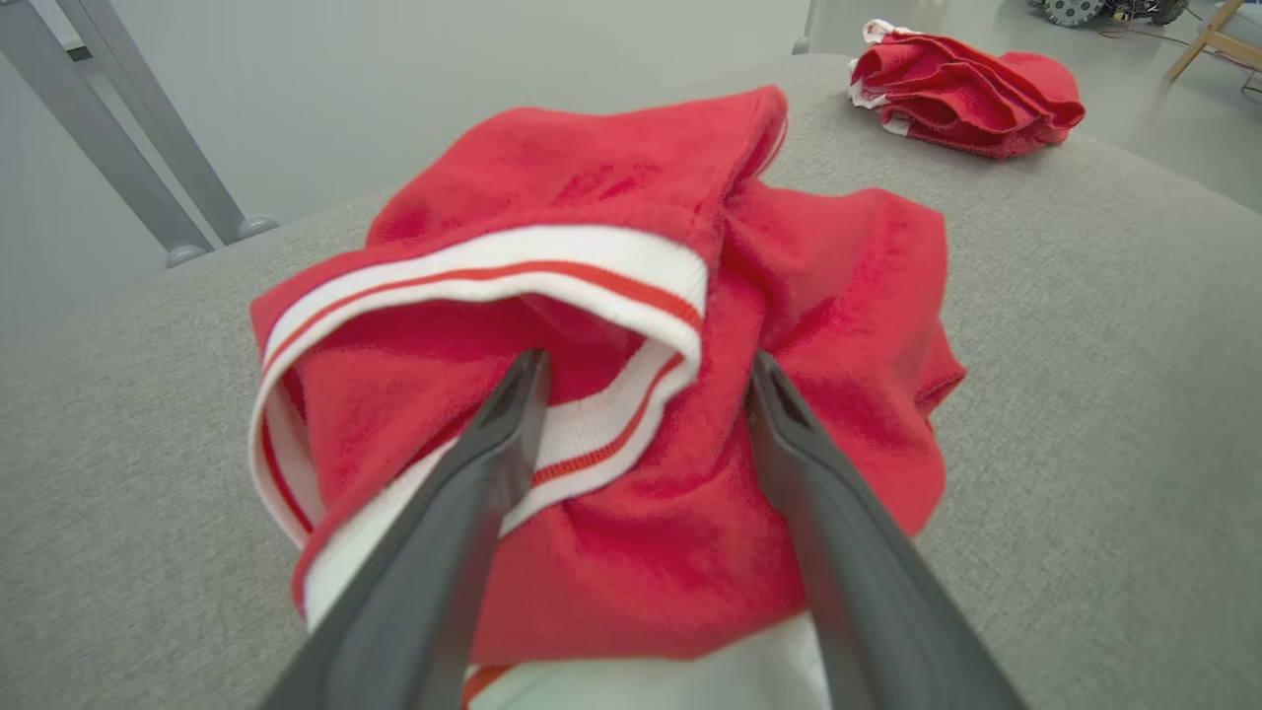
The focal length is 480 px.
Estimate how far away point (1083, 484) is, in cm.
17.1
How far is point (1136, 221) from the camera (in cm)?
28.7
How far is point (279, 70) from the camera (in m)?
0.463
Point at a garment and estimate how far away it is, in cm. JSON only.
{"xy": [966, 100], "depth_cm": 30.6}
